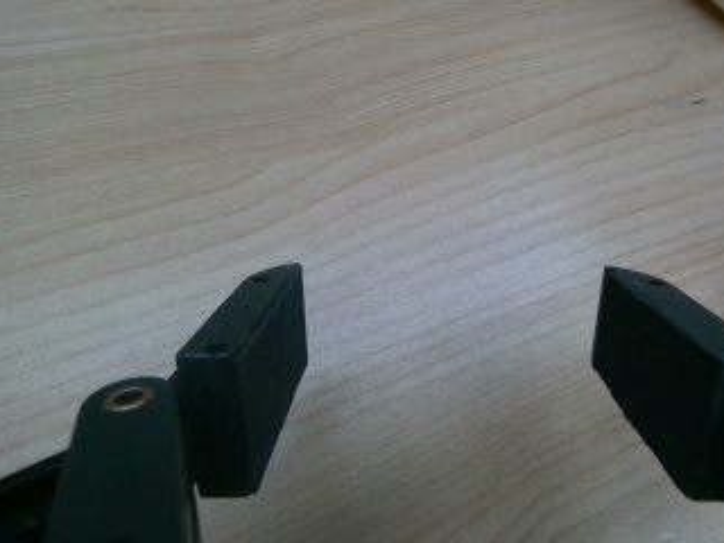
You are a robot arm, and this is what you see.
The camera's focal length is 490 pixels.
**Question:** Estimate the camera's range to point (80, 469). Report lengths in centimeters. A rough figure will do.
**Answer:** 6

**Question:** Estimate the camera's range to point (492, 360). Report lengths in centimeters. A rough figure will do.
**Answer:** 13

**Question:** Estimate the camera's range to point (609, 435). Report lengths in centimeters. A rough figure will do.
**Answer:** 12

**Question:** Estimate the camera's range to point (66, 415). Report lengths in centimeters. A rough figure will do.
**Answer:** 12

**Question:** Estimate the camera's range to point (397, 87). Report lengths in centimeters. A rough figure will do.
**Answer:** 17

